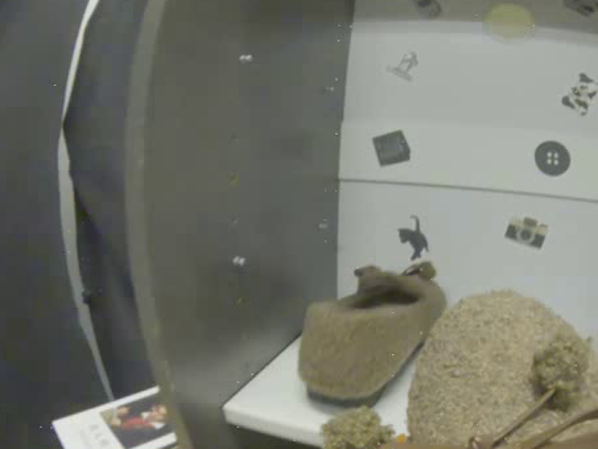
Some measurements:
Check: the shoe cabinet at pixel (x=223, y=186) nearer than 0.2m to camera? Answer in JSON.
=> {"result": false}
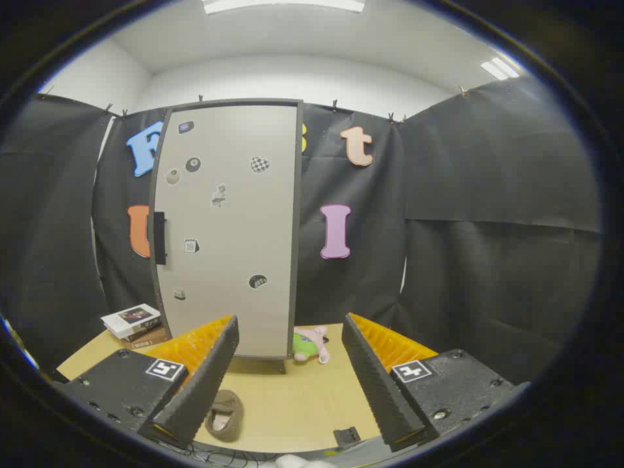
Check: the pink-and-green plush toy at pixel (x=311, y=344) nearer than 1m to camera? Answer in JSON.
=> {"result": true}
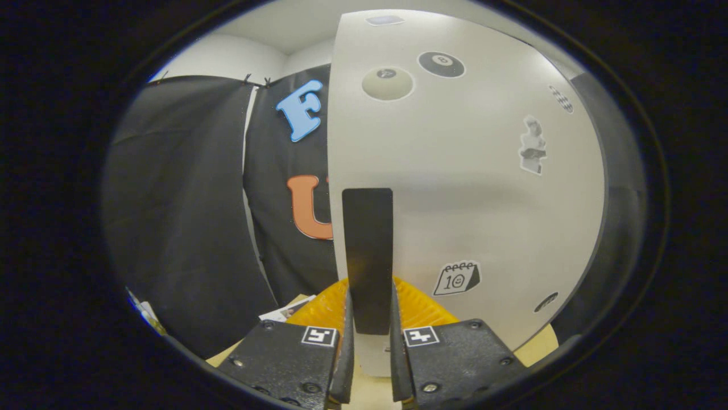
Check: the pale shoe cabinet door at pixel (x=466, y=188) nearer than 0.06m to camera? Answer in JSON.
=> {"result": false}
